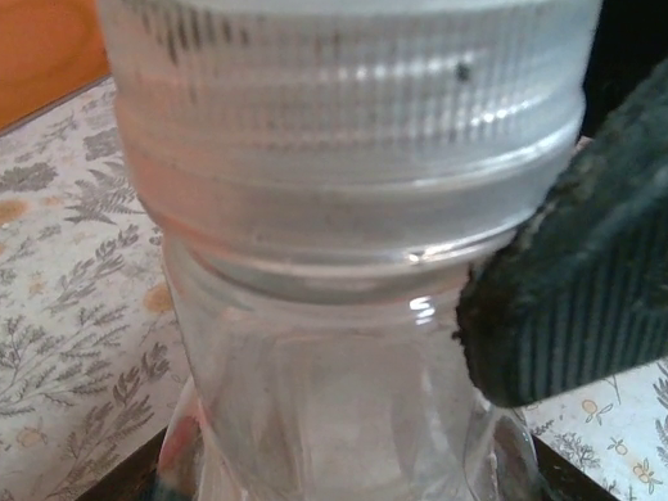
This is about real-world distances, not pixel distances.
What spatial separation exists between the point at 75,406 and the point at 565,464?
0.291 metres

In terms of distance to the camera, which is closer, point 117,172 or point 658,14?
point 658,14

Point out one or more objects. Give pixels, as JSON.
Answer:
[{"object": "seemingly empty clear bottle", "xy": [347, 450]}]

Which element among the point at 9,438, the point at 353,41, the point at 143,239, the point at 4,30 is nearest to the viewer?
the point at 353,41

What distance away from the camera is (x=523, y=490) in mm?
72

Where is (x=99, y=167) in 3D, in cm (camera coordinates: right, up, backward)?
(-23.4, 8.3, -50.2)

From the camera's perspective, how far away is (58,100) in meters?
0.638

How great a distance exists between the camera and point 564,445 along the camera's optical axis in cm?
26.5

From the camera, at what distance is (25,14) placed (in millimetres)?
607

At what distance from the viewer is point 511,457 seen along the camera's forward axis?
0.251ft

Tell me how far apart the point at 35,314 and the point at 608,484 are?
36.9cm

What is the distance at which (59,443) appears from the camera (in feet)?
0.882

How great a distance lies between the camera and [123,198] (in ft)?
1.502

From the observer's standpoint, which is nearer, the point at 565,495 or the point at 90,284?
the point at 565,495

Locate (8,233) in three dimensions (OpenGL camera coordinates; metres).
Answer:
(-0.275, 0.015, -0.420)

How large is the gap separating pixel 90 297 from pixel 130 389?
0.313 feet

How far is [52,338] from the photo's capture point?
1.076 feet
